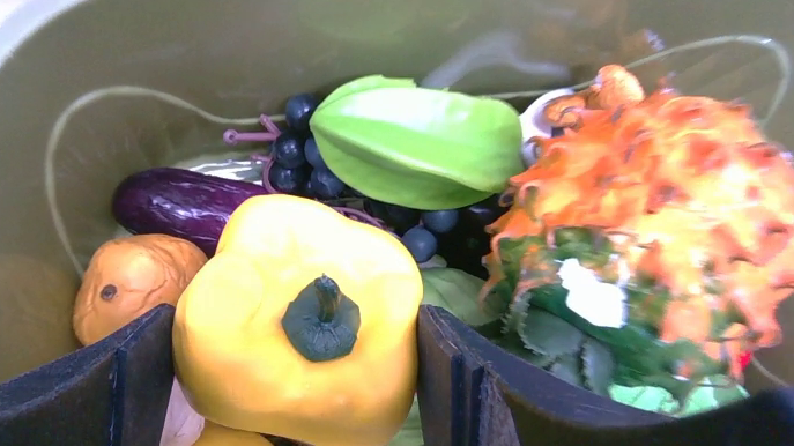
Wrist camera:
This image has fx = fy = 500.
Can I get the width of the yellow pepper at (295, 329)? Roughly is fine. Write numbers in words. Six centimetres
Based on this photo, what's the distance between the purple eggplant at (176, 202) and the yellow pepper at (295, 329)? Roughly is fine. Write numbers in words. Fourteen centimetres
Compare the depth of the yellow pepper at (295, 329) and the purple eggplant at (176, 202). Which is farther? The purple eggplant
